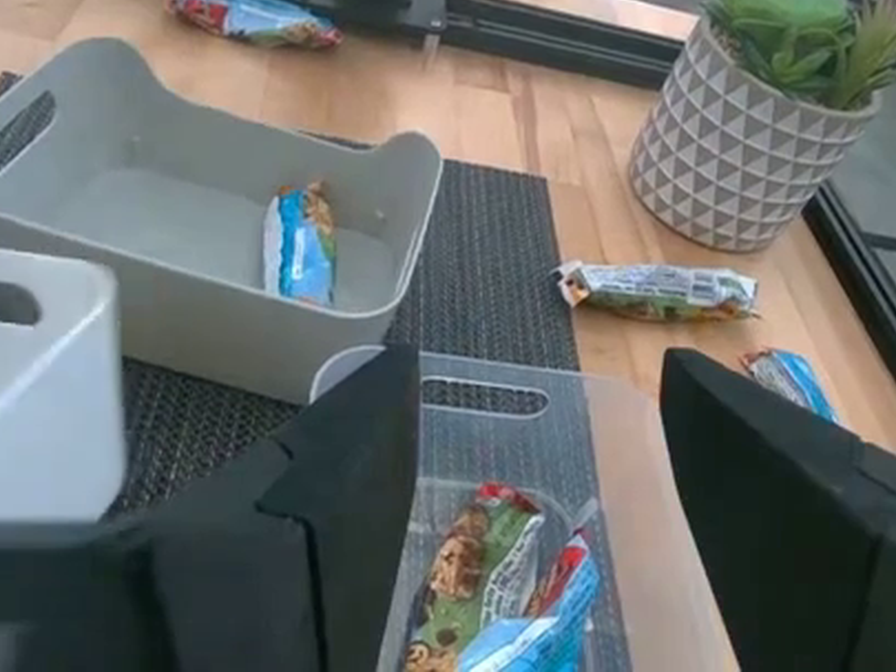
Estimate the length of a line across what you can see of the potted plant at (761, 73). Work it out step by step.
True span ~ 13.0 cm
Edges: (704, 13), (841, 158)
Apparent span = sqrt((841 - 704)**2 + (158 - 13)**2) = 199 px
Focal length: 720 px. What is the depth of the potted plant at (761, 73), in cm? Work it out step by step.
Distance = focal length * true span / apparent span = 720 * 13.0 / 199 = 47.0 cm
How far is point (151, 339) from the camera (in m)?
0.317
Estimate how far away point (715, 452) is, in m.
0.086
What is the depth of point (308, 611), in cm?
5.9
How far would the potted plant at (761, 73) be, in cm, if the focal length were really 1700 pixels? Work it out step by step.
Distance = focal length * true span / apparent span = 1700 * 13.0 / 199 = 111.1 cm
